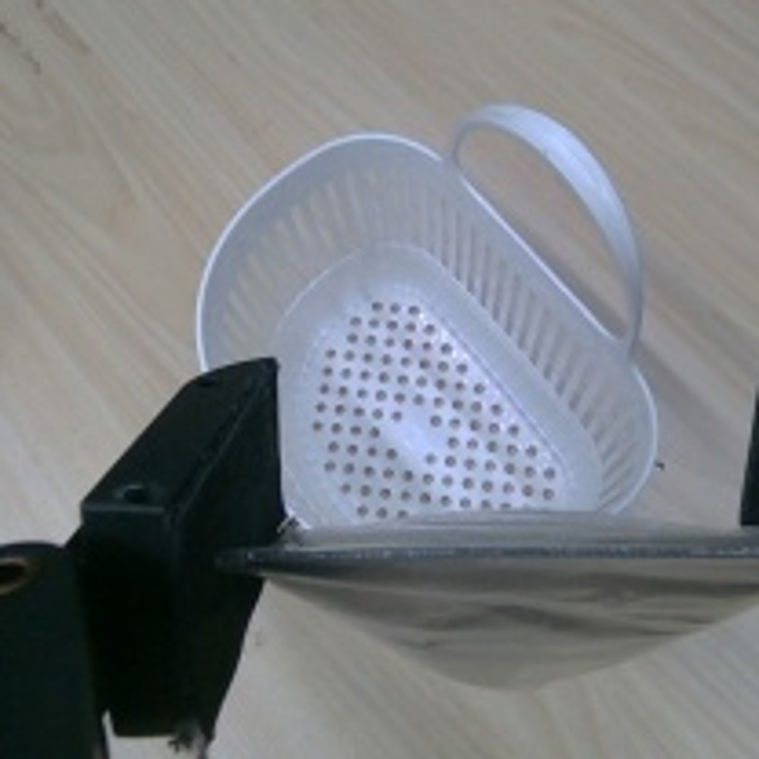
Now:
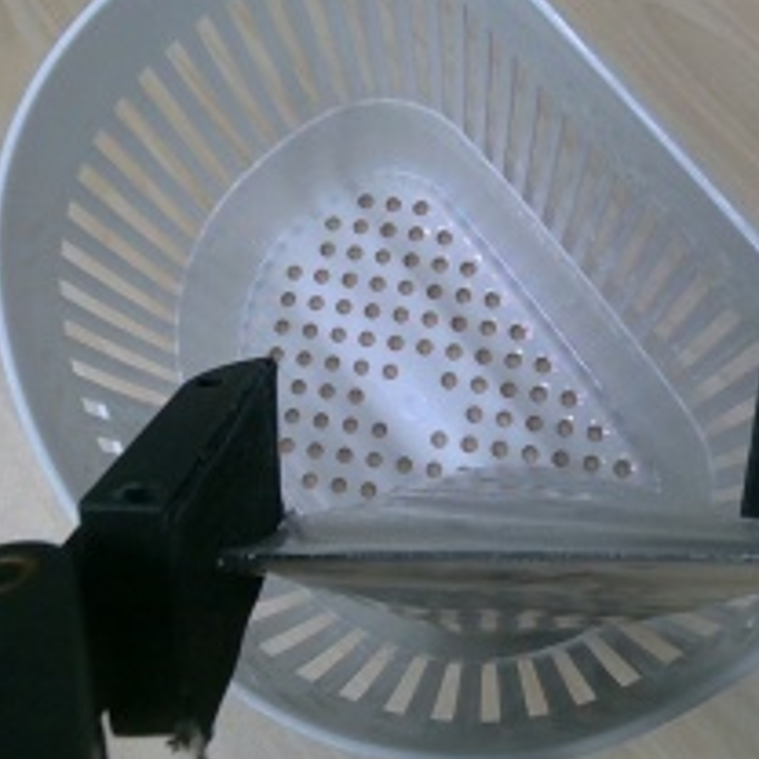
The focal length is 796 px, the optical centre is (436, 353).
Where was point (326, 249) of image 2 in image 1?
[351, 338]
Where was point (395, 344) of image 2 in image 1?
[400, 399]
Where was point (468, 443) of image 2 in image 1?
[450, 461]
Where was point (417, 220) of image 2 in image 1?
[411, 318]
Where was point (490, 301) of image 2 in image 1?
[461, 368]
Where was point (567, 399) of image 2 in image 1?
[512, 430]
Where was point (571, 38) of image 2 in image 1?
[499, 220]
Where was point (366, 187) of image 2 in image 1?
[377, 298]
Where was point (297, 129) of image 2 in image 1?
[337, 262]
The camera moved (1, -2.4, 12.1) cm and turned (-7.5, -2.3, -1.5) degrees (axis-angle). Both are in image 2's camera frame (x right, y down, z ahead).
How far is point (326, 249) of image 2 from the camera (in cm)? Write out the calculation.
In image 1: (351, 338)
Lens distortion: small
Corrected for the turn = (351, 338) rotated by (7.5, 2.3, 1.5) degrees = (384, 231)
Shift in x = 384 - 326 = 58 px
Pixels from centre = 384 - 436 = -52 px
Depth = (focal length · move right - pixels from centre · move ahead) / shift = (796 · 1 - (-52) · 12.1) / 58 = (796 - (-629.2)) / 58 = 1425.2 / 58 = 24.6 cm
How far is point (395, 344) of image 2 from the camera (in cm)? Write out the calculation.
In image 1: (400, 399)
Lens distortion: small
Corrected for the turn = (400, 399) rotated by (7.5, 2.3, 1.5) degrees = (432, 294)
Shift in y = 294 - 344 = -50 px
Pixels from centre = 294 - 353 = -59 px
Depth = (focal length · move down - pixels from centre · move ahead) / shift = (796 · (-2.4) - (-59) · 12.1) / (-50) = (-1910.4 - (-713.9)) / (-50) = -1196.5 / (-50) = 23.9 cm
